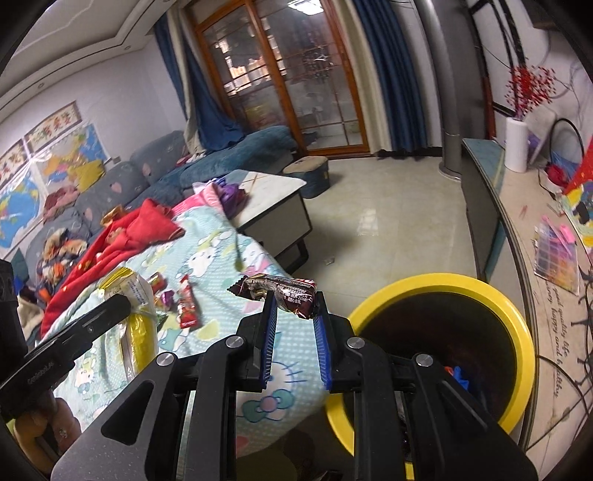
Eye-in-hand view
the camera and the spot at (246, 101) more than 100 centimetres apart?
yes
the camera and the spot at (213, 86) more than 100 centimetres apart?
yes
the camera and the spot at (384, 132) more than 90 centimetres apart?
yes
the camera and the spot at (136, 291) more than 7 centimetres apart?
yes
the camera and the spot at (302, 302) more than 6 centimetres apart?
yes
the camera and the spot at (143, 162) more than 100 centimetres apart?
yes
